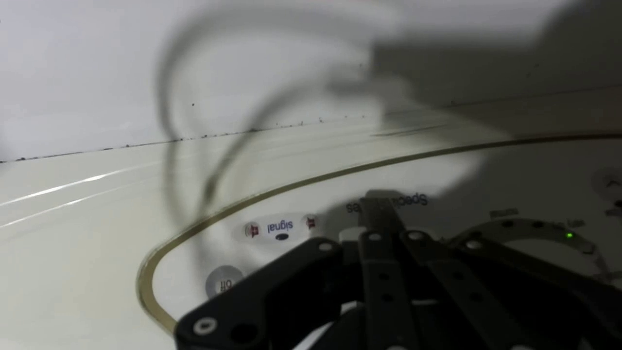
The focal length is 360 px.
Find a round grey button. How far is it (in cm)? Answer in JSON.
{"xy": [225, 276], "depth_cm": 16.9}
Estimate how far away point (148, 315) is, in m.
0.164
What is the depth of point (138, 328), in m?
0.162
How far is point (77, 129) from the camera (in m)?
0.181
